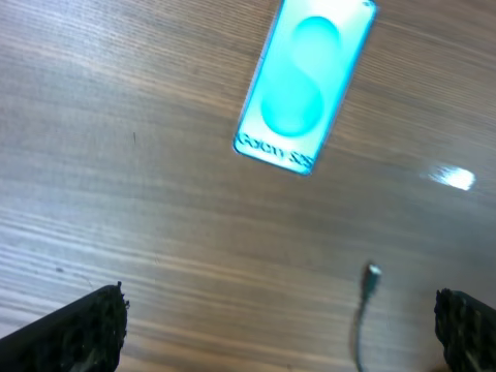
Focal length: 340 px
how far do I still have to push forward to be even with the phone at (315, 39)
roughly 21.1cm
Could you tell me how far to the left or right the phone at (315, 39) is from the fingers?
right by 2.2cm
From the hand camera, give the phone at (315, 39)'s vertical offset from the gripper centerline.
up by 6.1cm
